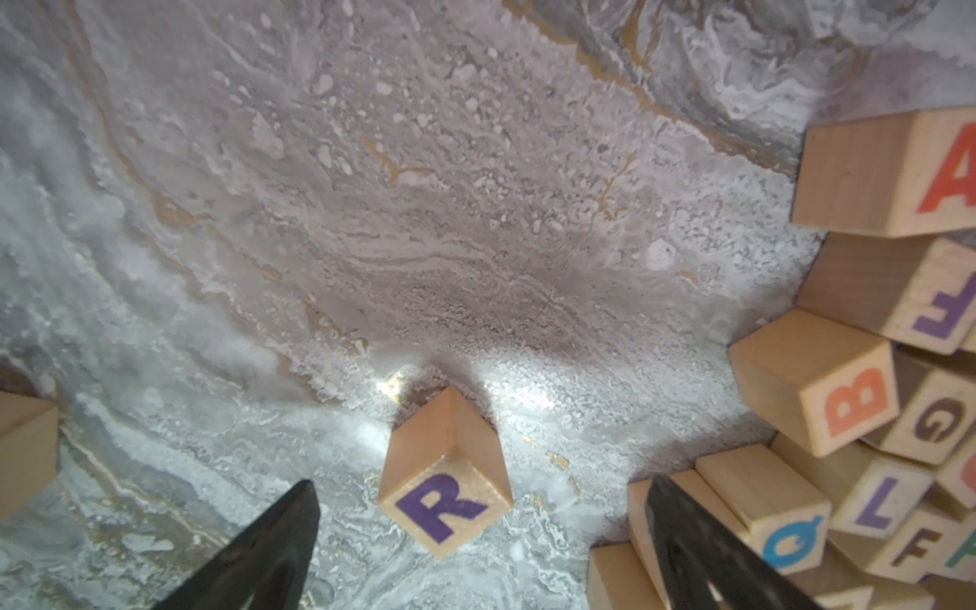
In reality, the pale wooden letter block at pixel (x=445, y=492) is 0.040 metres wide.
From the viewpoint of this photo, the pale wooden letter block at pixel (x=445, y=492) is 0.099 metres away.
